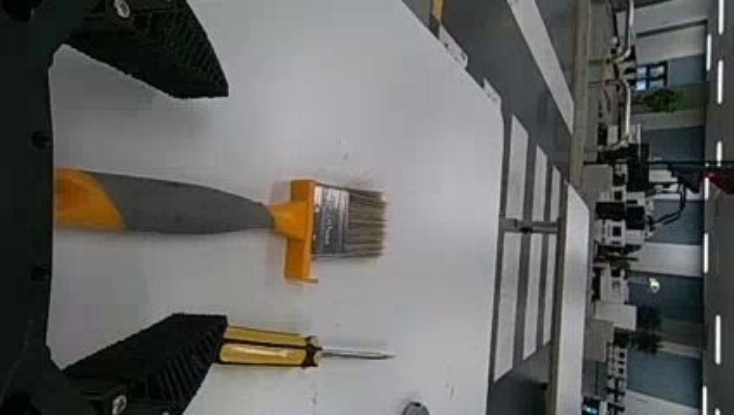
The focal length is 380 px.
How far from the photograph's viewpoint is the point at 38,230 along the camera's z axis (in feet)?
0.363

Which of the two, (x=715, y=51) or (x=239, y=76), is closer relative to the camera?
(x=239, y=76)

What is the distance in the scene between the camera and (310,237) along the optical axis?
8.89 inches

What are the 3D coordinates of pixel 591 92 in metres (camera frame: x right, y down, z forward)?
(4.150, -2.105, 6.903)

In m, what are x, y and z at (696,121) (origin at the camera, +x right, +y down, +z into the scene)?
(8.806, -2.248, 9.940)

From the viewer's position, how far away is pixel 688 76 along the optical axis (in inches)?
395.98

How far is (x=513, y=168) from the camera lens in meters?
3.216

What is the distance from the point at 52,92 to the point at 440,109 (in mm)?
336

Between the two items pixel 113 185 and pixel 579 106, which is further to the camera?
pixel 579 106

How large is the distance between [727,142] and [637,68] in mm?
3312

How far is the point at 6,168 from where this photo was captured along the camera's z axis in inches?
4.15

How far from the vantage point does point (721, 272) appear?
8.715 metres

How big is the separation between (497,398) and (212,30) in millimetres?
3503

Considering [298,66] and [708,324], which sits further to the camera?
[708,324]

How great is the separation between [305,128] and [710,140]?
12.827 meters

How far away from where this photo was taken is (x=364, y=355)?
0.294m

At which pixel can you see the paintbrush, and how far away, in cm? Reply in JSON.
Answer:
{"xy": [199, 206], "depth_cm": 17.0}

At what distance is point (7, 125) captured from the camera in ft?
0.347
